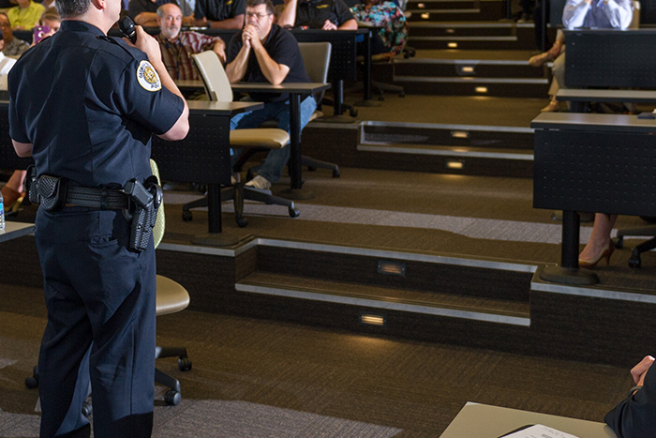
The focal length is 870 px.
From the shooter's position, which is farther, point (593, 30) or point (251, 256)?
point (593, 30)

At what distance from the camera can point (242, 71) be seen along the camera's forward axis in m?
5.51

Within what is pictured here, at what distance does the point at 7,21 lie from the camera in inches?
267

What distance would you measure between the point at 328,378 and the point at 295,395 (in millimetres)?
206

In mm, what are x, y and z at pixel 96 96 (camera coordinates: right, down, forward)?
(-635, -338, 2346)

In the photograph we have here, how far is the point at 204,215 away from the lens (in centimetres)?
510

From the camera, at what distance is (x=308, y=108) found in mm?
5522

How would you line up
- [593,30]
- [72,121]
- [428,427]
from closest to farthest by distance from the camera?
[72,121] → [428,427] → [593,30]

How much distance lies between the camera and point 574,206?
146 inches

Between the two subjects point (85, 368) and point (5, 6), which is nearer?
point (85, 368)

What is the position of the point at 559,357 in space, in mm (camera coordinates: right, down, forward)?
(982, 586, 3793)

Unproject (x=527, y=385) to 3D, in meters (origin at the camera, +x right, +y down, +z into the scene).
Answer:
(0.79, 0.65, 3.52)

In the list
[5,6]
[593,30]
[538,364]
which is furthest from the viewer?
[5,6]

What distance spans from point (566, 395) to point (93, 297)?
1906 mm

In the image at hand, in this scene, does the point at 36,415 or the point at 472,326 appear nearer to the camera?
the point at 36,415

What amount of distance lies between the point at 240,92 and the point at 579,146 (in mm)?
2469

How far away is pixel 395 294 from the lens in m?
4.17

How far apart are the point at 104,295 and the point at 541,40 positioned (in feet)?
23.8

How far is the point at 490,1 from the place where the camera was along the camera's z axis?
10984 millimetres

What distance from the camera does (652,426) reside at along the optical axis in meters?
1.59

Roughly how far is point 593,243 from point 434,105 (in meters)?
3.23

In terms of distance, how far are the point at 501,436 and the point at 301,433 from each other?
5.12 ft

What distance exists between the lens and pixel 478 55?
836cm
